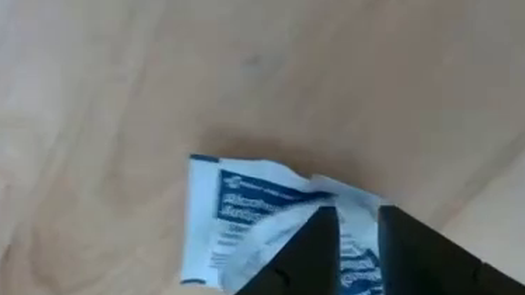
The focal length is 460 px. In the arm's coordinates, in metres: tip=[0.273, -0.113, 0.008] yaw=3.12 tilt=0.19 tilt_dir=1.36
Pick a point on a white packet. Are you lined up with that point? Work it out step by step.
White packet: pixel (256, 201)
Spot straight below the gripper: (351, 194)
Offset right in the picture: about -0.024 m
Offset up in the picture: about -0.001 m
Picture right, in the arm's axes = (cos(yaw), sin(yaw)) = (cos(3.12), sin(3.12)) = (-1.000, 0.022)
Picture up, in the arm's axes = (-sin(yaw), cos(yaw)) = (-0.022, -1.000)
Move = offset right * picture right + offset up * picture up = -0.024 * (-1.000, 0.022) + (-0.001) * (-0.022, -1.000) = (0.024, 0.000) m
Target = tip + move = (0.273, -0.113) + (0.024, 0.000) = (0.297, -0.113) m
Length of the move = sqrt(0.024^2 + 0.000^2) = 0.024 m
Lined up (within 0.02 m)? 0.024 >= 0.02, so no
